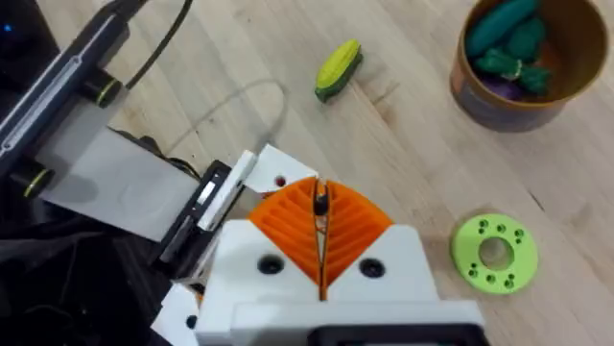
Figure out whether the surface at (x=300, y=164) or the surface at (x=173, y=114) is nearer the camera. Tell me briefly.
The surface at (x=300, y=164) is closest.

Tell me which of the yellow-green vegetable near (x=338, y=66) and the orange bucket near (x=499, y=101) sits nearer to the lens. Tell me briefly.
The nearer one is the orange bucket.

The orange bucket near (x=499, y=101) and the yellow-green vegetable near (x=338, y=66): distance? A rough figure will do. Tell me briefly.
I get 8 inches.

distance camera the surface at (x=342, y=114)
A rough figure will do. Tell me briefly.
19 inches from the camera.

